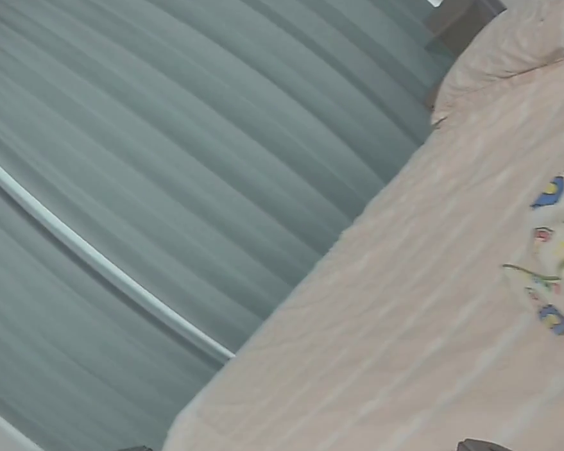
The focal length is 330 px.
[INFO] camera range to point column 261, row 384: 72 centimetres
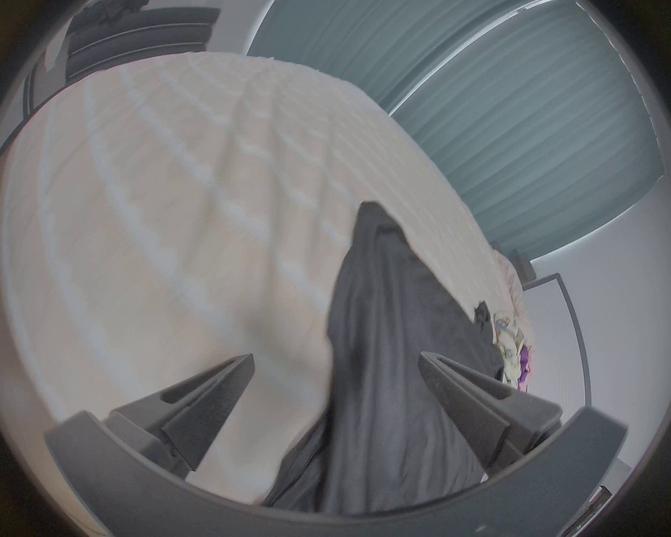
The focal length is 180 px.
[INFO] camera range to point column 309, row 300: 16 centimetres
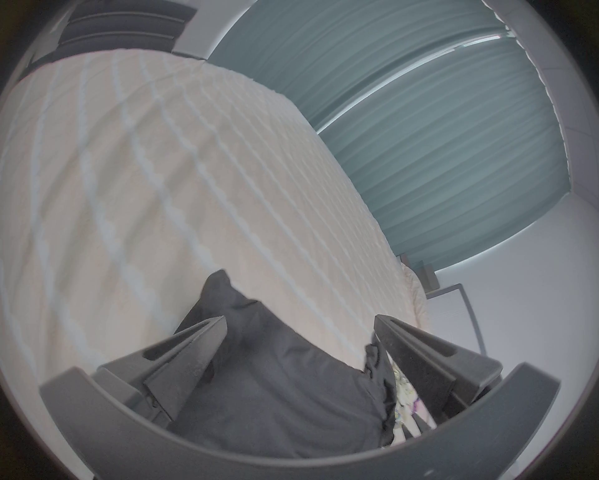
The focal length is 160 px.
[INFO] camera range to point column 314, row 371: 20 centimetres
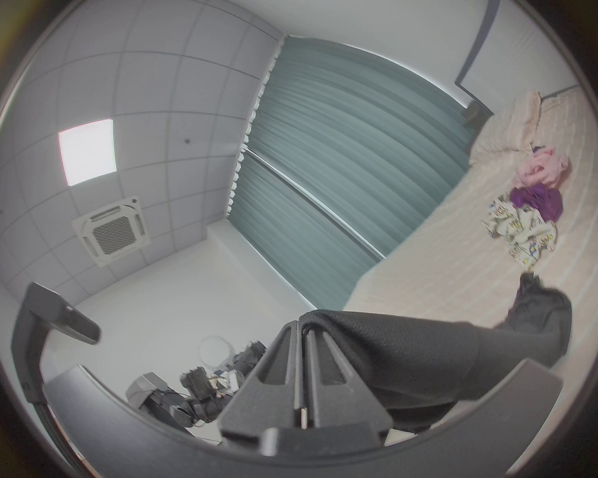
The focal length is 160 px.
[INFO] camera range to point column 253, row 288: 275 centimetres
